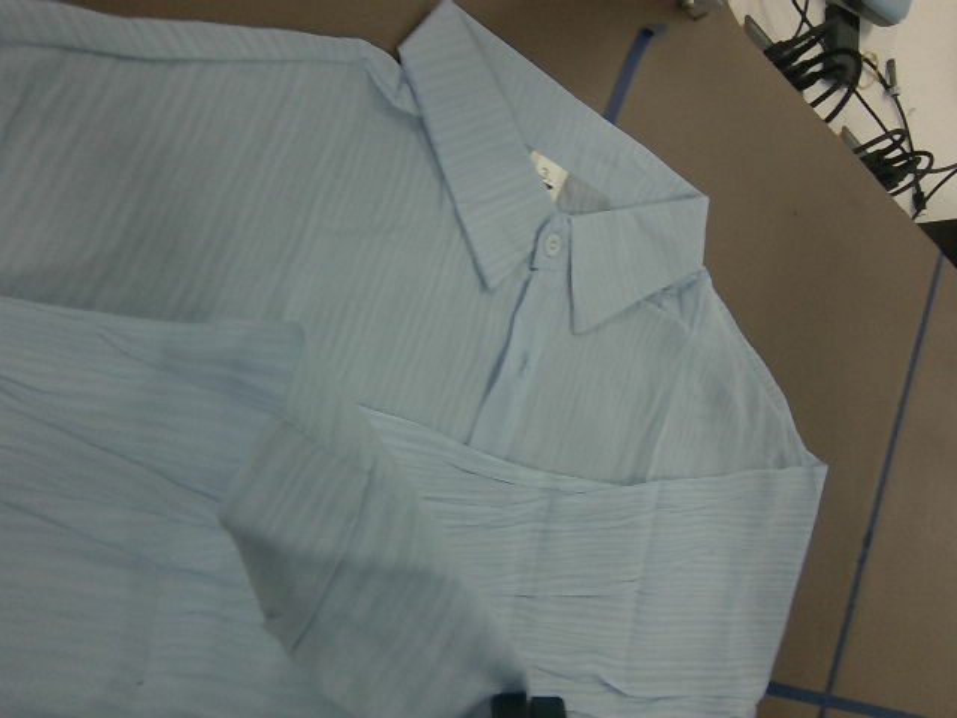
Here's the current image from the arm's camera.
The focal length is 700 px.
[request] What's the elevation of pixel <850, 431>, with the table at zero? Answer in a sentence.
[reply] It's 0 cm up.
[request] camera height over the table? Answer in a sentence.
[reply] The camera is at 29 cm.
